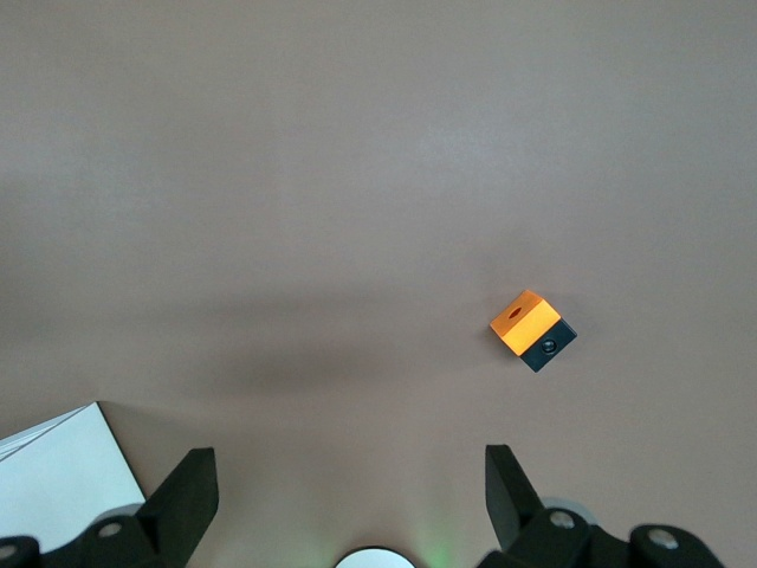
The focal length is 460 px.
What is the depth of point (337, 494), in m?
0.684
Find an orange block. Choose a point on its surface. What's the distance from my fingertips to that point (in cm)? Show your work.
Where the fingertips would meet: pixel (351, 452), depth ≈ 16.4 cm
Orange block: pixel (529, 316), depth ≈ 55.6 cm
Forward = object depth - fingertip depth = 55.6 - 16.4 = 39.2 cm
Right of the fingertips ≈ 19.1 cm
Down from the fingertips ≈ -2.2 cm
Distance = sqrt(forward^2 + right^2 + down^2) = sqrt(39.2^2 + 19.1^2 + (-2.2)^2) = 43.7 cm
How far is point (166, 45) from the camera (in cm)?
58.8
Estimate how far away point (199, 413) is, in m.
0.669
